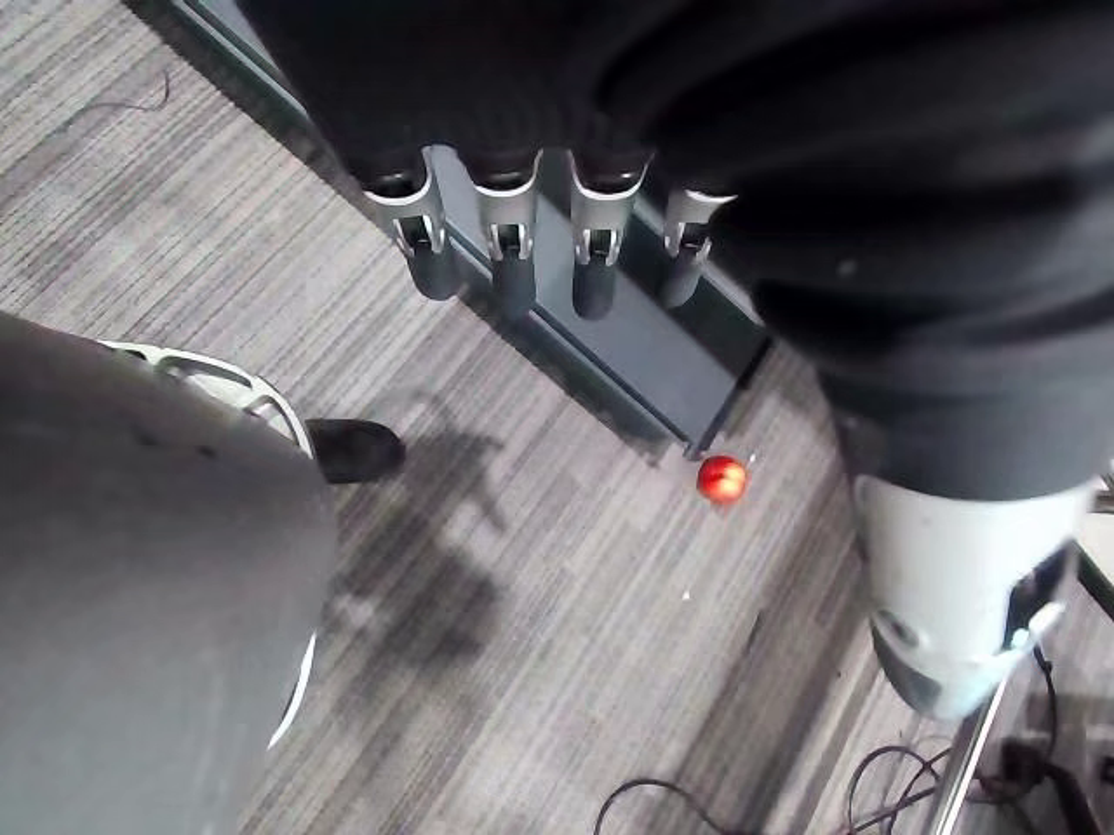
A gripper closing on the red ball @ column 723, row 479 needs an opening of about 56 millimeters.
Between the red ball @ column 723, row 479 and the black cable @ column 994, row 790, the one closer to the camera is the red ball.
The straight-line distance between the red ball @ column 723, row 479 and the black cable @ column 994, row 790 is 769 millimeters.
